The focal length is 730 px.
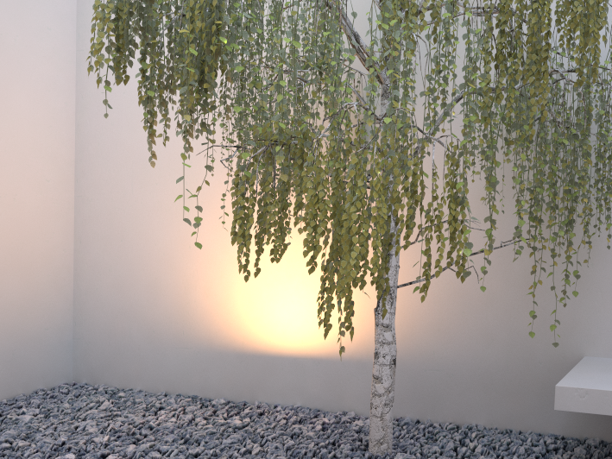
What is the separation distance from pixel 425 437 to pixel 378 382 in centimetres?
47

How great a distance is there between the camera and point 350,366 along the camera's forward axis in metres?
4.06

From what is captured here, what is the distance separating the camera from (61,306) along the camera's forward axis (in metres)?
4.98

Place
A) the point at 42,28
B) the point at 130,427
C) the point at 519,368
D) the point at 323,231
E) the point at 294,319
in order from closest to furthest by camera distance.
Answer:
the point at 323,231 → the point at 519,368 → the point at 130,427 → the point at 294,319 → the point at 42,28

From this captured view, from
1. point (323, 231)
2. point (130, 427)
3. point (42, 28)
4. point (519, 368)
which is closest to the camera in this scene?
point (323, 231)

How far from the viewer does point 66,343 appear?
5.02m

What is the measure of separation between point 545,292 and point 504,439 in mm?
754

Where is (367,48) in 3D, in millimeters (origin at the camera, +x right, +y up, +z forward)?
(171, 542, 2243)

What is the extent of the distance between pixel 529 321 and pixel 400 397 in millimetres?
836

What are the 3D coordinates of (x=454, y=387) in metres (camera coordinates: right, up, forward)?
(0.76, -0.83, 3.74)

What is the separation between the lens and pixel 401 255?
12.8ft

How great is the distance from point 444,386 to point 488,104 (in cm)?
178

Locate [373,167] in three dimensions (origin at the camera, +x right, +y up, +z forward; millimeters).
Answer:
(198, 190, 2283)

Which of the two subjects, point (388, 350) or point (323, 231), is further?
point (388, 350)

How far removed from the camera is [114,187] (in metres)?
4.88

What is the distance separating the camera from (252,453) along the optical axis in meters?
3.47

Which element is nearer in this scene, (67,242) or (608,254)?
(608,254)

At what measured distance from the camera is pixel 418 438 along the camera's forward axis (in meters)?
3.52

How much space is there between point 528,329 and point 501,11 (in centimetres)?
168

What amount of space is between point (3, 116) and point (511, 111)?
10.3ft

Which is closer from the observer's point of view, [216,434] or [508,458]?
[508,458]

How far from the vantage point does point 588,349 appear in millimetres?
3365

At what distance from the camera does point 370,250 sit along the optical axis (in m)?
3.99
